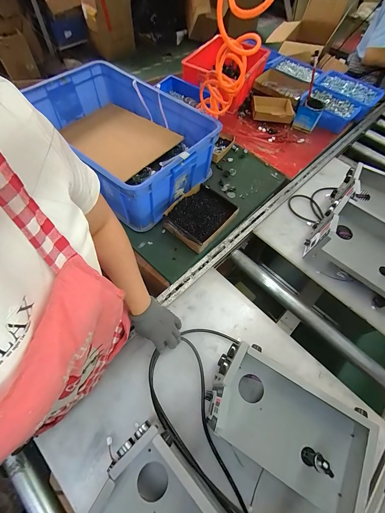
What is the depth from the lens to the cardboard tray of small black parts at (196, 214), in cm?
78.9
